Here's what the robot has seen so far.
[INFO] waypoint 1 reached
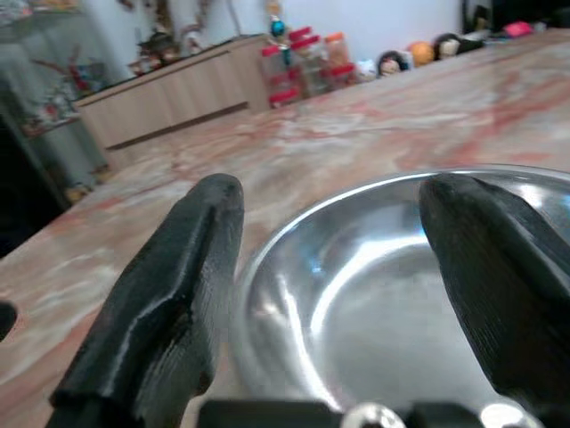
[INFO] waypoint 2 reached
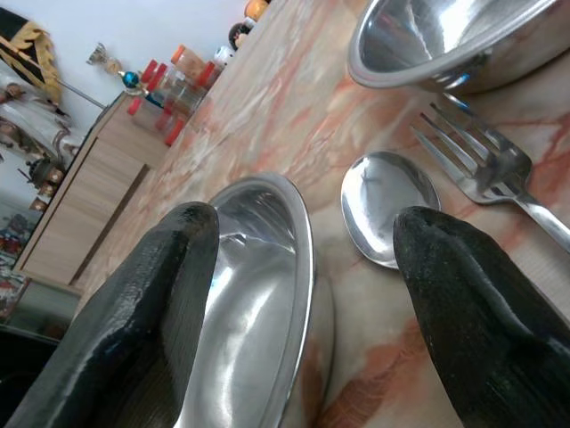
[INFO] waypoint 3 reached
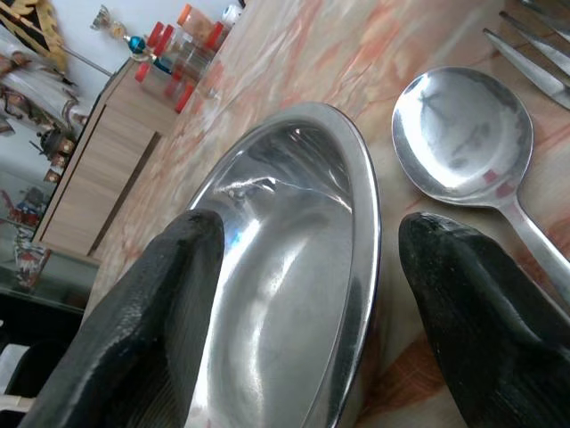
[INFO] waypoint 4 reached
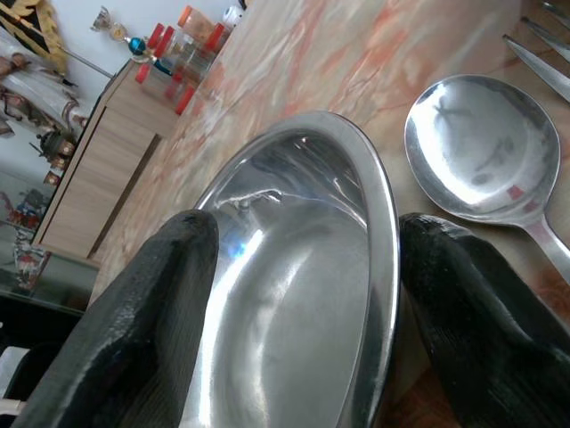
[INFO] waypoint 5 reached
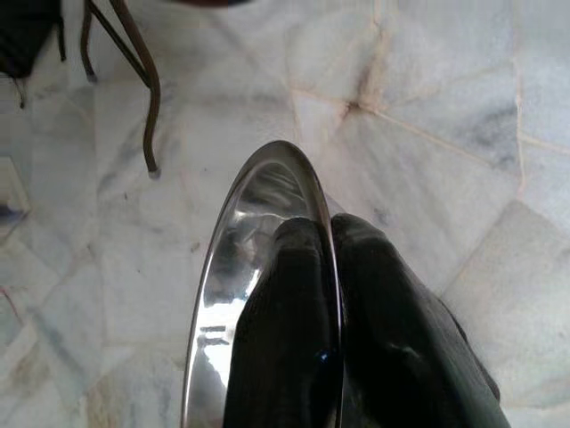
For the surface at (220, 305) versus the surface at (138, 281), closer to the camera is the surface at (220, 305).
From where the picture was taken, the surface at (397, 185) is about 67.6 centimetres away.
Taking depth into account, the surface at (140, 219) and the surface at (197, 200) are 20.0 centimetres apart.
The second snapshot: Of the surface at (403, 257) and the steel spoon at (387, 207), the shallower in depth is the surface at (403, 257).
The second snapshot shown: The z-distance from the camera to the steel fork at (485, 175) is 12.8 centimetres.
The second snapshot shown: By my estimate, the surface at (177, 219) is 8.0 centimetres from the camera.
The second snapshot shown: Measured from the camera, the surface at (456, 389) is 7.2 centimetres away.
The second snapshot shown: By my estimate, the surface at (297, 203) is 14.3 centimetres from the camera.
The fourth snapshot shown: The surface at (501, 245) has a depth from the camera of 10.3 centimetres.
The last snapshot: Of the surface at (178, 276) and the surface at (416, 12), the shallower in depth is the surface at (416, 12).
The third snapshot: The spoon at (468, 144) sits 11.1 centimetres from the camera.
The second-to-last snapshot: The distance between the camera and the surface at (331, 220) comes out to 15.7 centimetres.
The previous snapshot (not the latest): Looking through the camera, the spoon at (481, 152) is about 10.6 centimetres away.
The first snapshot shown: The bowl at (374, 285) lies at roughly 19.8 centimetres from the camera.
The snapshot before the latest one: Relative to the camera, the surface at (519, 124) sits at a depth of 10.3 centimetres.
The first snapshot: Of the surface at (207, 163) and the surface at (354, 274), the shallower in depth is the surface at (354, 274).
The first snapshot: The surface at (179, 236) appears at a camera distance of 6.5 centimetres.
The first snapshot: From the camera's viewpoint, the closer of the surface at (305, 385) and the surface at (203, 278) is the surface at (203, 278).
